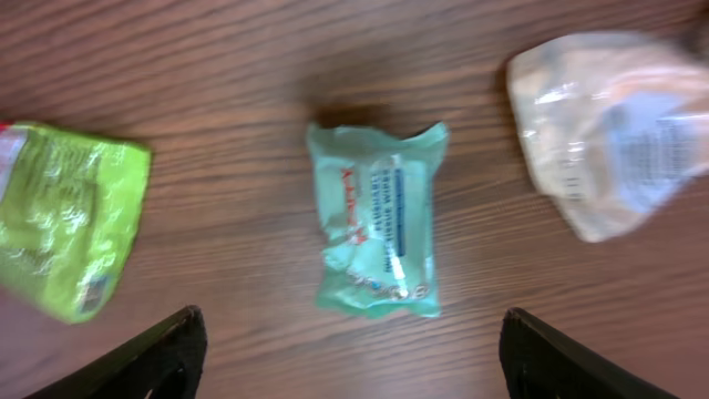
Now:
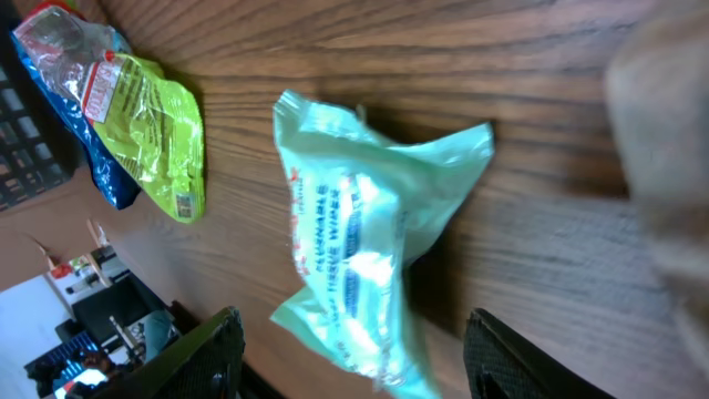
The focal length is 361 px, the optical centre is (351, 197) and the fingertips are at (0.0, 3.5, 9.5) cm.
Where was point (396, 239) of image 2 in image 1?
[426, 188]
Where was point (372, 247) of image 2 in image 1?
[414, 198]
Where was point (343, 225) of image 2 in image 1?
[393, 190]
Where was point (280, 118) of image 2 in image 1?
[316, 139]
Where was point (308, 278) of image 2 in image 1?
[363, 245]
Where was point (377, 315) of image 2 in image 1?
[421, 244]
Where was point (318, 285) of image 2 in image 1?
[373, 245]
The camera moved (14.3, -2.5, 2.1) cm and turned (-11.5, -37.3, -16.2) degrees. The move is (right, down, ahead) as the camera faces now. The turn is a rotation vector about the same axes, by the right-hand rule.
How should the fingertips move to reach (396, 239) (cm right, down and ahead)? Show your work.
Match in image 1: (426, 188)
Lens distortion: small
Without the rotation = (426, 188) rotated by (11.5, 37.3, 16.2) degrees = (783, 168)
Disparity in x = 783 − 396 = 387 px
Pixels from centre = 783 − 351 = 432 px
Depth = (focal length × move right − pixels from centre × move ahead) ÷ disparity = (361 × 14.3 − 432 × 2.1) ÷ 387 = (5162.3 − 907.2) ÷ 387 = 4255.1 ÷ 387 = 11.0 cm
Right of the camera = (x − centre x) × depth ÷ focal length = (396 − 351) × 11.0 ÷ 361 = 1.4 cm
Down from the camera = (y − centre y) × depth ÷ focal length = (239 − 197) × 11.0 ÷ 361 = 1.3 cm
From the fingertips = (right, down, depth) − fingertips = (1.4, 1.3, 11.0) − (0.0, 3.5, 9.5) = (1.4, -2.2, 1.5) cm
Between the fingers? no
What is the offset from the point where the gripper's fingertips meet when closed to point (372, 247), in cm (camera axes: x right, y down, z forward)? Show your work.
Match in image 1: (414, 198)
Lens distortion: small
Without the rotation = (414, 198) rotated by (11.5, 37.3, 16.2) degrees = (750, 178)
Disparity in x = 750 − 372 = 378 px
Pixels from centre = 750 − 351 = 399 px
Depth = (focal length × move right − pixels from centre × move ahead) ÷ disparity = (361 × 14.3 − 399 × 2.1) ÷ 378 = (5162.3 − 837.9) ÷ 378 = 4324.4 ÷ 378 = 11.4 cm
Right of the camera = (x − centre x) × depth ÷ focal length = (372 − 351) × 11.4 ÷ 361 = 0.7 cm
Down from the camera = (y − centre y) × depth ÷ focal length = (247 − 197) × 11.4 ÷ 361 = 1.6 cm
From the fingertips = (right, down, depth) − fingertips = (0.7, 1.6, 11.4) − (0.0, 3.5, 9.5) = (0.7, -1.9, 1.9) cm
Between the fingers? no
